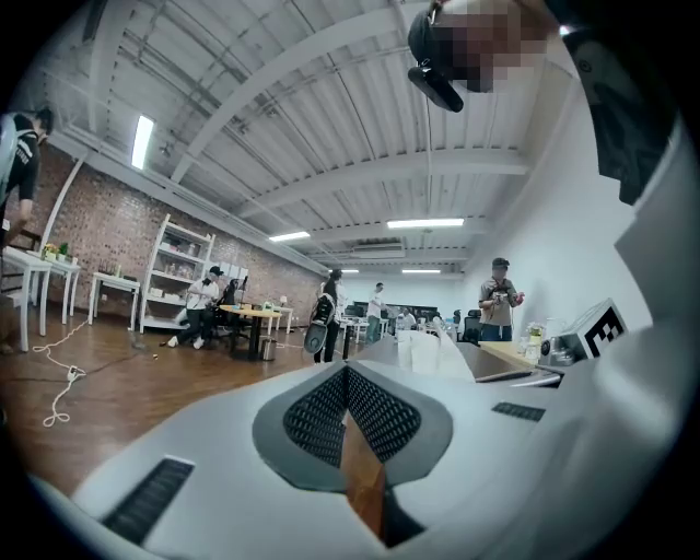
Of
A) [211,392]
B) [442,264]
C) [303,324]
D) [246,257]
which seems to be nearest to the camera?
[211,392]

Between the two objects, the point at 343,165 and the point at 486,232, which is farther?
the point at 486,232

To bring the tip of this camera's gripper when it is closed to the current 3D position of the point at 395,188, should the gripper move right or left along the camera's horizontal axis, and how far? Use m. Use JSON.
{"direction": "right", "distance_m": 0.739}

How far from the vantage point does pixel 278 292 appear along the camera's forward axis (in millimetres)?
4659

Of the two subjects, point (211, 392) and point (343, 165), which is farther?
point (343, 165)

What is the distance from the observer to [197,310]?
1.877 meters

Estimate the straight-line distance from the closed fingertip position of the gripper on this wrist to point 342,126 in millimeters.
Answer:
2227

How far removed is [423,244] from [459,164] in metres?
3.003

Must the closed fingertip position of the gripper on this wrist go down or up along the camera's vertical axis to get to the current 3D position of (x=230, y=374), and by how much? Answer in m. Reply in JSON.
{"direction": "down", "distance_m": 1.010}

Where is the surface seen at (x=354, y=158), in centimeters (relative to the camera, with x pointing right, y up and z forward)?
(8.0, 160.3, 191.1)

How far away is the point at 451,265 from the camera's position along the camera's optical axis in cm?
464.5

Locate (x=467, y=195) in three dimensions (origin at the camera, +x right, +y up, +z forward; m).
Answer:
(1.969, 1.382, 2.224)

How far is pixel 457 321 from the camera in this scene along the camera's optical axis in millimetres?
3599

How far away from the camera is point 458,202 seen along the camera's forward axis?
245.8cm

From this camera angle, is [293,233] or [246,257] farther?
[246,257]

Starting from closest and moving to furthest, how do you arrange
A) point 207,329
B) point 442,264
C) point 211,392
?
point 211,392, point 207,329, point 442,264

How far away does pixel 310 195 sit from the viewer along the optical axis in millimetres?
2352

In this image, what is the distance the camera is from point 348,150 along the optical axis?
1.802 m

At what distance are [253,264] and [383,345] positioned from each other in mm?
4043

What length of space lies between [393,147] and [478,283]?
3746mm

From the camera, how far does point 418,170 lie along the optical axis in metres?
1.683

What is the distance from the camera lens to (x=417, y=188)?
2.314m

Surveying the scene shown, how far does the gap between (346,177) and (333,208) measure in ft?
3.888

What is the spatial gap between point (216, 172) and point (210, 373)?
9.905 feet

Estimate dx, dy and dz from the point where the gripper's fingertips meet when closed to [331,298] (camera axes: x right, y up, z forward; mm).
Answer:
(-237, -215, 2094)

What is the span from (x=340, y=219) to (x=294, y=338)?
3.123 metres

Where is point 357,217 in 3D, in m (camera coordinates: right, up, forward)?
(0.175, 1.310, 3.398)
